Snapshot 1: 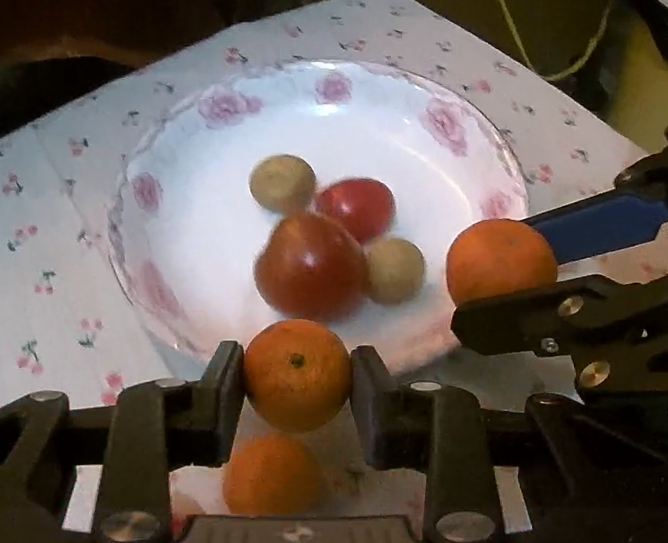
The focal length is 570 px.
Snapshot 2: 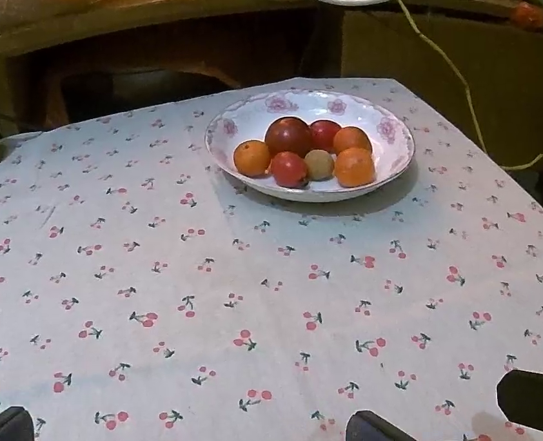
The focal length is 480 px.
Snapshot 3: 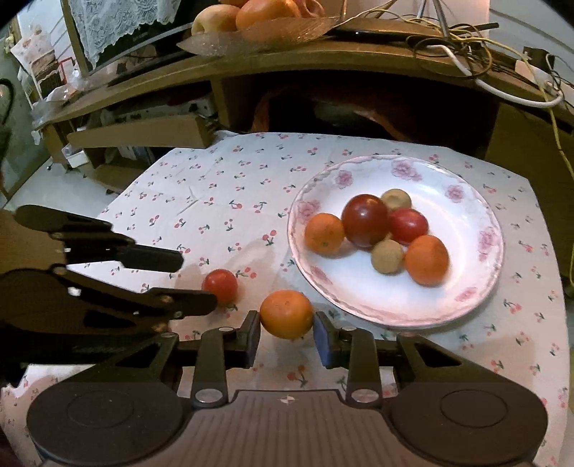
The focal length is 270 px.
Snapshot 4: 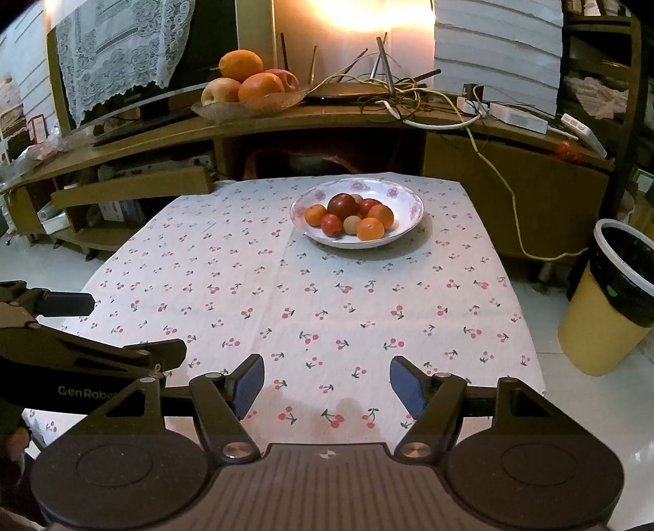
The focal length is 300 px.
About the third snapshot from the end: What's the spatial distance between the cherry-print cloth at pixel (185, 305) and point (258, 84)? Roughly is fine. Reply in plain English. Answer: Around 338 millimeters, point to point.
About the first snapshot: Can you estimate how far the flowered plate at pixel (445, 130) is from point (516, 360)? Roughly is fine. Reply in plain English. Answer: 117 millimeters or so.
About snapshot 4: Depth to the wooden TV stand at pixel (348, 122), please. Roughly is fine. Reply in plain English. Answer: 473 millimeters from the camera.
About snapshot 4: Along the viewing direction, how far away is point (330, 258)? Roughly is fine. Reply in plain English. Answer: It's 370 millimeters away.
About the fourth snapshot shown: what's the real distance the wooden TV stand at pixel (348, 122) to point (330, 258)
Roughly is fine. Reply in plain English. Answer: 275 millimeters
